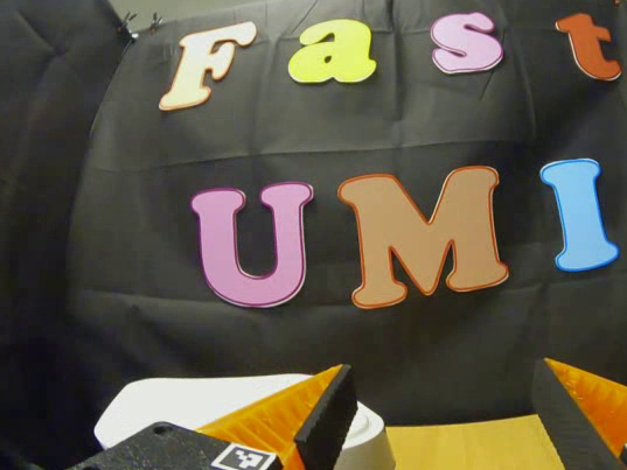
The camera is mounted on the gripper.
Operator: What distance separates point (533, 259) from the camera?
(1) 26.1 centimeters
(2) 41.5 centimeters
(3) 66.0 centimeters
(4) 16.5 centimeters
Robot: (3)
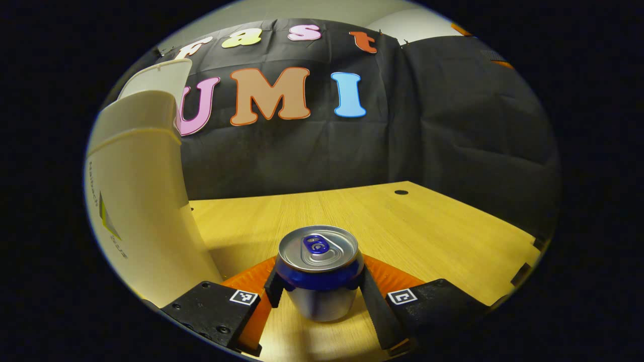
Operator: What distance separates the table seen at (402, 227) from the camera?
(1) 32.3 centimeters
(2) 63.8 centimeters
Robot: (1)
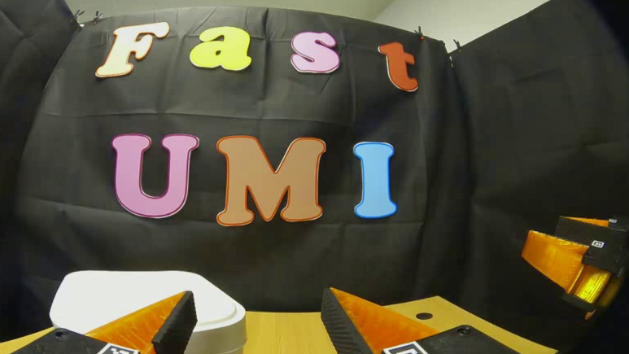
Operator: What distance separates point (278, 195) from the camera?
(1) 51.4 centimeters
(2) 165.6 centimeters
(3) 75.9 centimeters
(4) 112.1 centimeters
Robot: (3)
